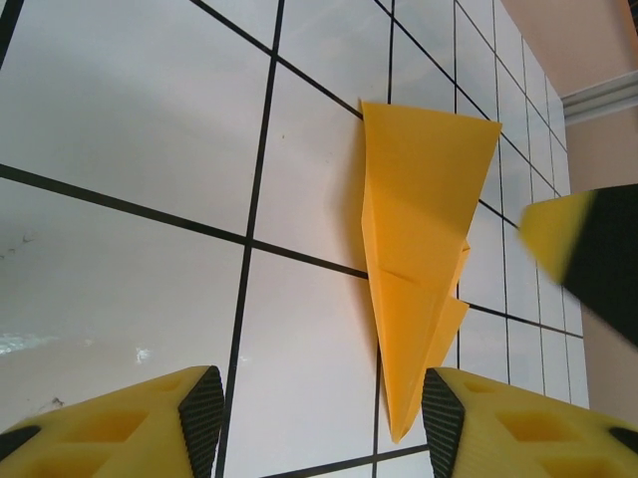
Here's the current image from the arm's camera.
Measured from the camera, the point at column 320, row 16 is 233 mm away.
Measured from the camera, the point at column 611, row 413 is 568 mm away.
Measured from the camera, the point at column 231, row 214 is 173 mm away.
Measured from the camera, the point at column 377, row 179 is 241 mm away.
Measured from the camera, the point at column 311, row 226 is 206 mm away.
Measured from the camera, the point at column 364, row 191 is 241 mm away.
